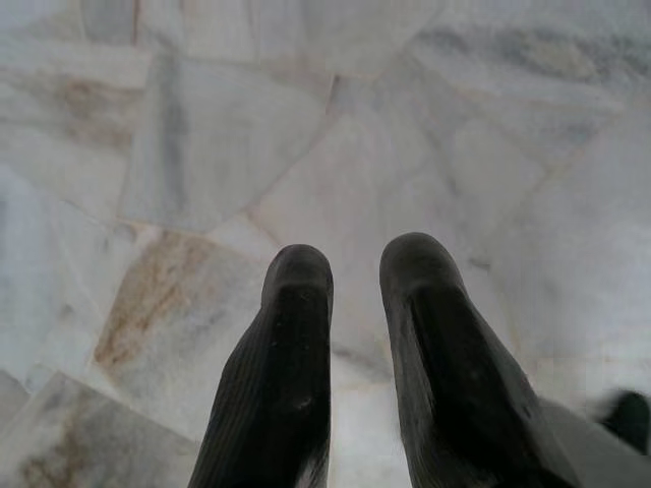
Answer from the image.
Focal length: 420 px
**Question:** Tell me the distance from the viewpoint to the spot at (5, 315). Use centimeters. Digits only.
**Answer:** 75.1

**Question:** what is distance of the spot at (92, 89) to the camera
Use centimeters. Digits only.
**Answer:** 78.9

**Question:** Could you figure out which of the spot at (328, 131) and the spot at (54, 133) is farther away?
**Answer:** spot at (54, 133)

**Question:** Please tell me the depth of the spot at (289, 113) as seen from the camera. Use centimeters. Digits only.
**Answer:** 69.4

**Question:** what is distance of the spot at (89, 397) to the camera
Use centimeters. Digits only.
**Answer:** 70.9

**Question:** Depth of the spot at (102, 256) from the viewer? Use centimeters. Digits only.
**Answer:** 72.9

